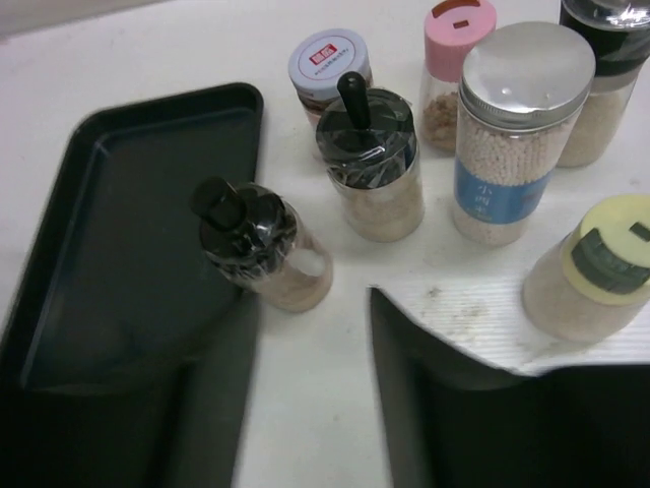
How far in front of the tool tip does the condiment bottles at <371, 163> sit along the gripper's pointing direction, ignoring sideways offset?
10.8 cm

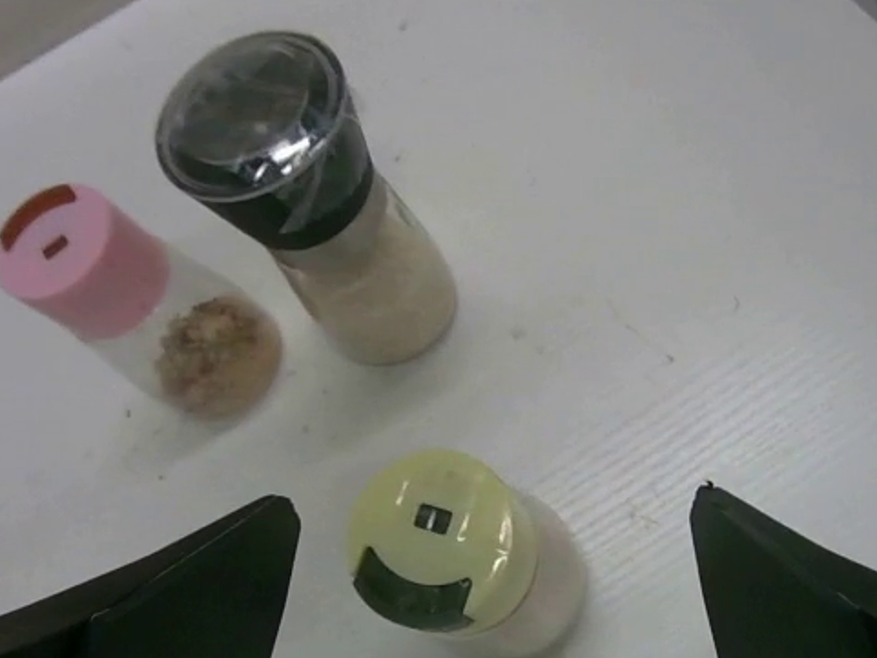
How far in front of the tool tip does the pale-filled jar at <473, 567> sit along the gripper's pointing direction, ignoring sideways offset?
0.6 cm

